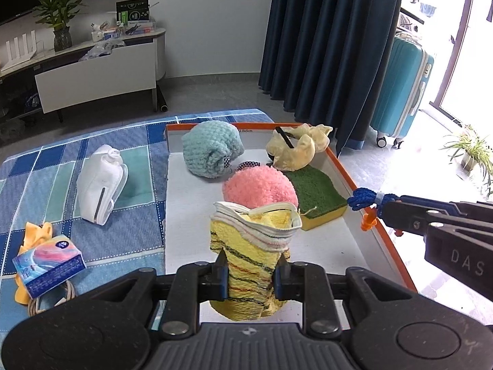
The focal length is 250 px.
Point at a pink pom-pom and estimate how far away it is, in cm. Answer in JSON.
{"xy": [260, 188], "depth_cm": 24.9}
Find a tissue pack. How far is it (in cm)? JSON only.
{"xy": [48, 265], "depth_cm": 17.4}
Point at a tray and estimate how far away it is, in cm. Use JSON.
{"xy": [342, 245], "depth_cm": 28.2}
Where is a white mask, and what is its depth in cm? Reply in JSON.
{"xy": [101, 183], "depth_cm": 26.6}
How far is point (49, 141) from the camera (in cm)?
101.3
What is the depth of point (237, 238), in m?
0.123
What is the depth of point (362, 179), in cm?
104.3
